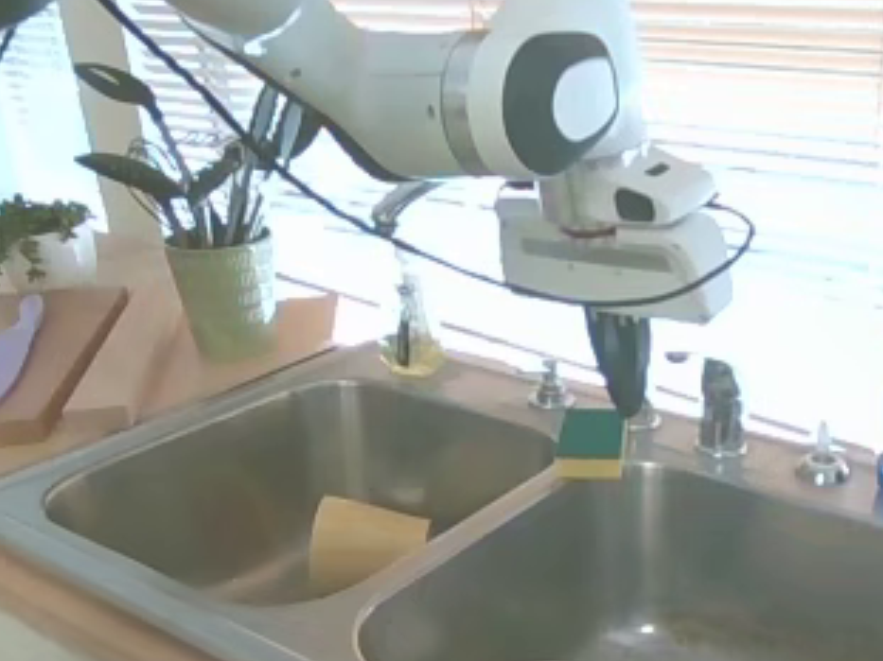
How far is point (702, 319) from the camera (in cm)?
78.6
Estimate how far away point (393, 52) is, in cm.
71.0
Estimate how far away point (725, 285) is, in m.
0.792
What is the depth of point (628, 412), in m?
0.891
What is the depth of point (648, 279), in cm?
80.0
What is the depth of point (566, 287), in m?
0.858
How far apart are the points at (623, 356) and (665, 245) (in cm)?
12.4
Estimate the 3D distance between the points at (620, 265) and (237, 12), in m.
0.360
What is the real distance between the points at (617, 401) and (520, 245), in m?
0.145
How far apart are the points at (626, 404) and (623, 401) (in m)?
0.003
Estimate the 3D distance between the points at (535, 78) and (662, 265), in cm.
17.8
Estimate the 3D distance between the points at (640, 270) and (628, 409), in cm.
13.1
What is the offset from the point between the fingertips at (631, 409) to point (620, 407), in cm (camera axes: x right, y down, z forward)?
-0.9, -0.2, -1.0
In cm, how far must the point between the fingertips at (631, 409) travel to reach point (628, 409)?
1.5
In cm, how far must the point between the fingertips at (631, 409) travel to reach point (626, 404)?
1.7
